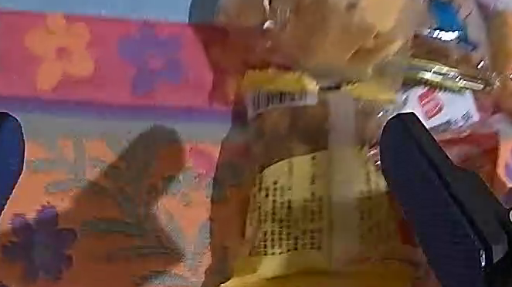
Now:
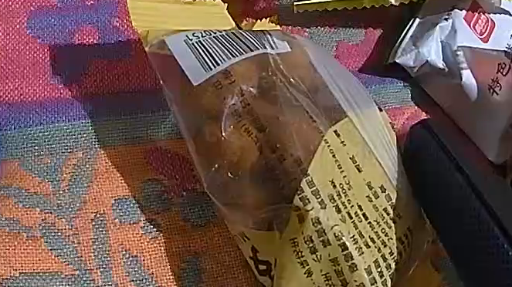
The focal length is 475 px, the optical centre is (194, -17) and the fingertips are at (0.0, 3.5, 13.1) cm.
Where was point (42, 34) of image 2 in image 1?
[126, 58]
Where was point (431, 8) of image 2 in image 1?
[394, 90]
